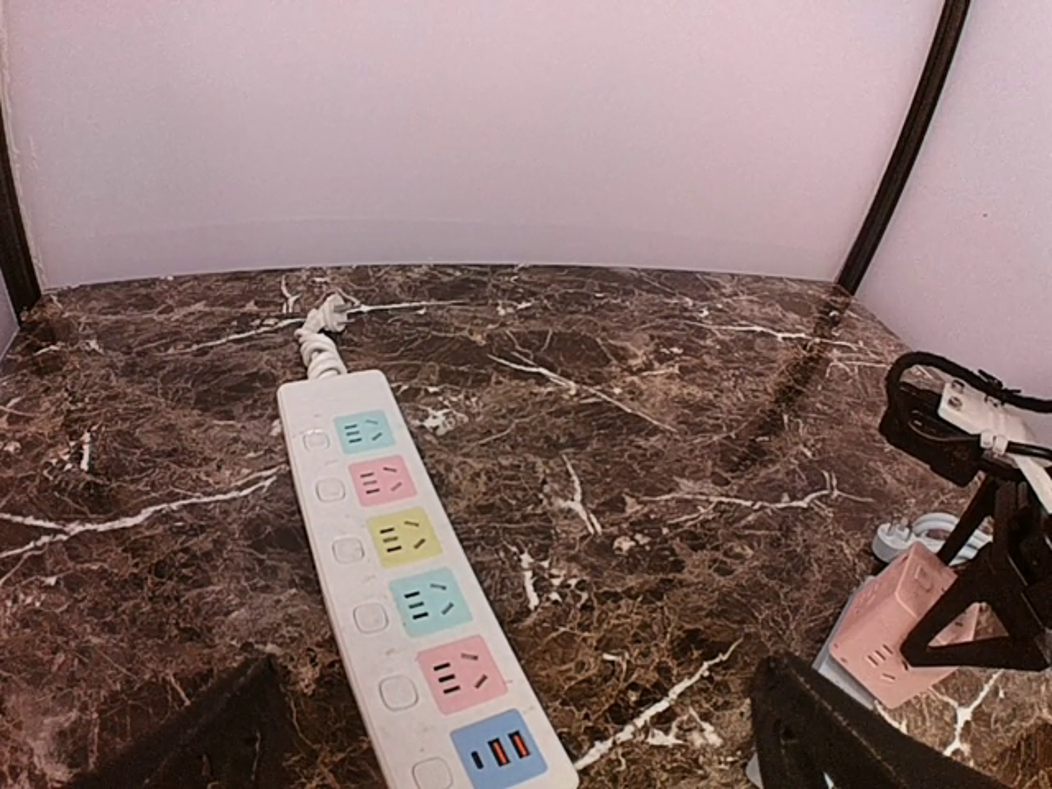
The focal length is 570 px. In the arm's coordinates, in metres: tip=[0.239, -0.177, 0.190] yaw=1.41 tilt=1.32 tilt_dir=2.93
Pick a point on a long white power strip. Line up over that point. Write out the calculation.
Long white power strip: at (454, 715)
Where the gripper would land: below the picture
Offset right in the picture ≈ -0.002 m
Offset up in the picture ≈ 0.047 m
Picture right, in the arm's axes = (cos(yaw), sin(yaw)) = (cos(1.41), sin(1.41)) = (0.160, 0.987)
Picture up, in the arm's axes = (-sin(yaw), cos(yaw)) = (-0.987, 0.160)
Move = offset right × picture right + offset up × picture up = -0.002 × (0.160, 0.987) + 0.047 × (-0.987, 0.160) = (-0.047, 0.006) m
Goal = tip + move = (0.239, -0.177) + (-0.047, 0.006) = (0.192, -0.171) m
Length of the move = √((-0.047)² + 0.006²) = 0.047 m
Lined up before moving (within 0.02 m)? 0.047 ≥ 0.02, so no
